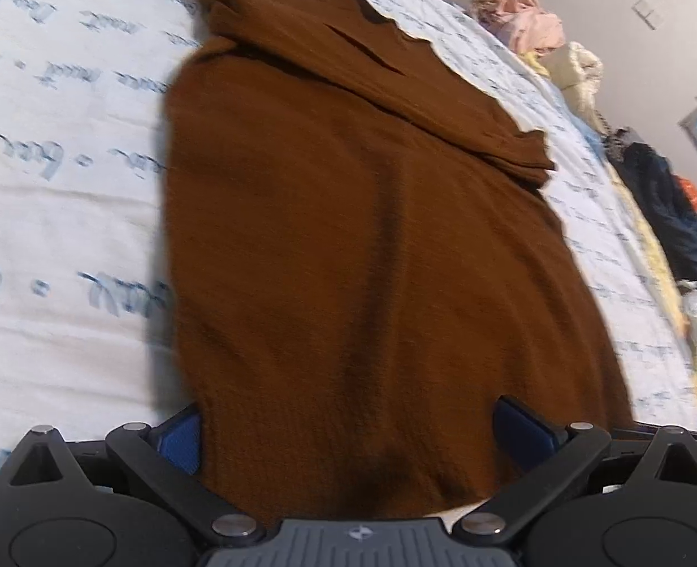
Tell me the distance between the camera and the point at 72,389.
About 113 millimeters

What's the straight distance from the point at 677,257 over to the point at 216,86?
About 1354 millimeters

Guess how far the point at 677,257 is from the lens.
About 1021 millimeters

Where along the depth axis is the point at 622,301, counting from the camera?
About 455 millimeters

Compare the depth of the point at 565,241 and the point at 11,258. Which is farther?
The point at 565,241

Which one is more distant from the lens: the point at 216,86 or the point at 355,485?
The point at 216,86

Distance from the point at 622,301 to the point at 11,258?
About 579 millimeters

